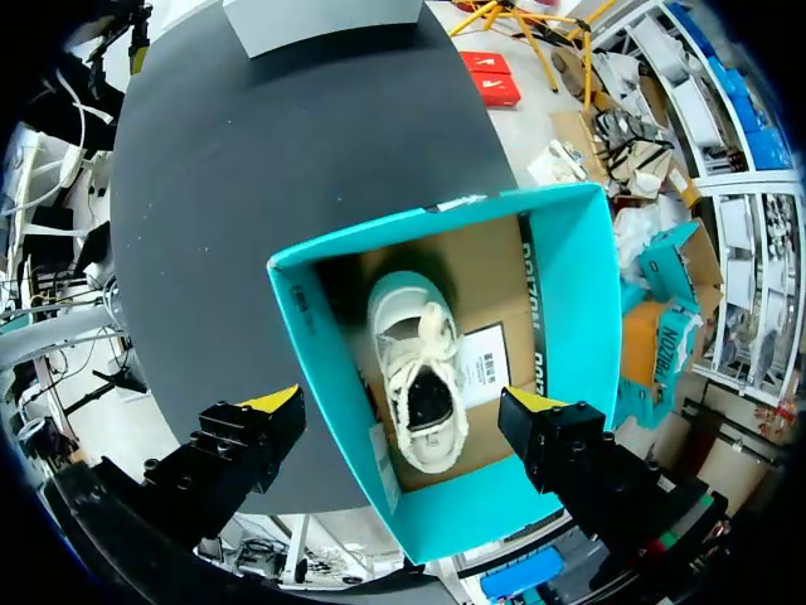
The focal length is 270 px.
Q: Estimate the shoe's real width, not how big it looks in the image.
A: About 73 millimetres.
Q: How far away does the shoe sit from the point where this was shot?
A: About 272 millimetres.
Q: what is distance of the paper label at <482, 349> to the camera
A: About 351 millimetres.
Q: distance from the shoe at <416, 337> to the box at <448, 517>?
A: About 292 millimetres.
